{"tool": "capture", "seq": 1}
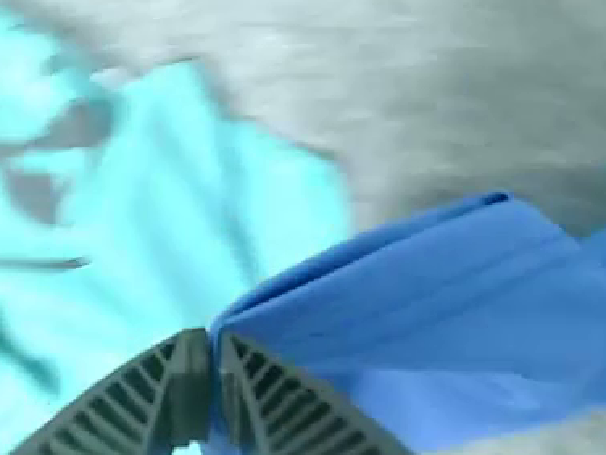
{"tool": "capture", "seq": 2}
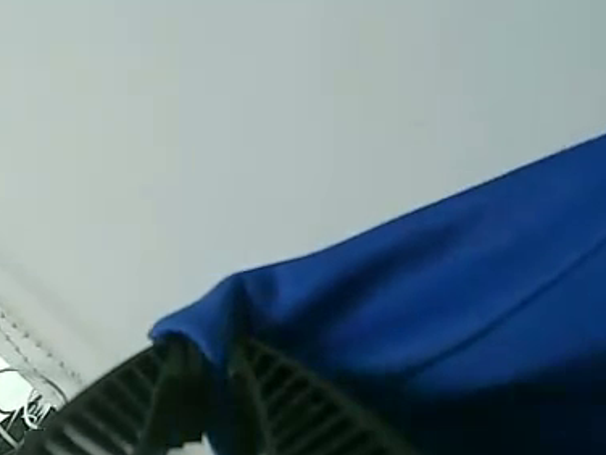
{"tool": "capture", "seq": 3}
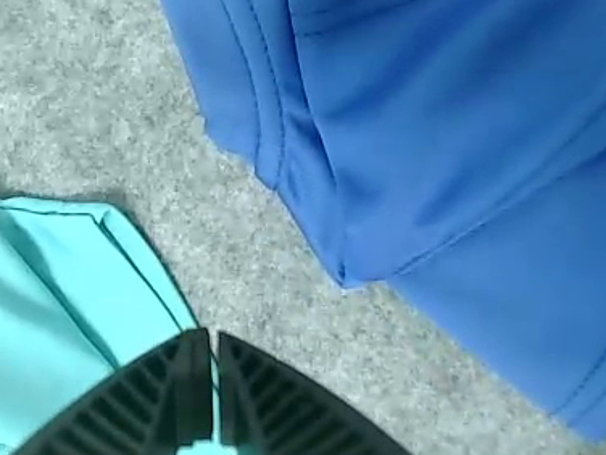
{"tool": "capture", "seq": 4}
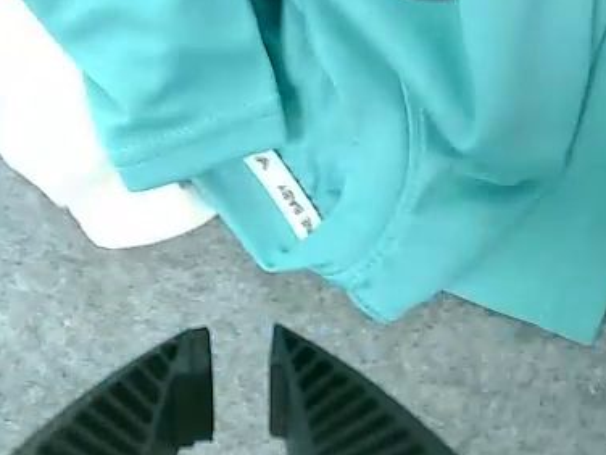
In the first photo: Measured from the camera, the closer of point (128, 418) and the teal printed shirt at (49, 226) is point (128, 418).
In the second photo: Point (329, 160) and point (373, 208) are 5.7 centimeters apart.
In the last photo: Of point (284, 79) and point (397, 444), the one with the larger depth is point (284, 79).
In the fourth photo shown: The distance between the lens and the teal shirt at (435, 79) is 21.6 centimeters.
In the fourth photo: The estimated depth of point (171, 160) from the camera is 23.5 centimeters.
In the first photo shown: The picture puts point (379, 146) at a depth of 27.2 centimeters.
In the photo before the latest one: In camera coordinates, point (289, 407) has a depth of 10.9 centimeters.
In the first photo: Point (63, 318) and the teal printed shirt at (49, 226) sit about 3.4 centimeters from each other.
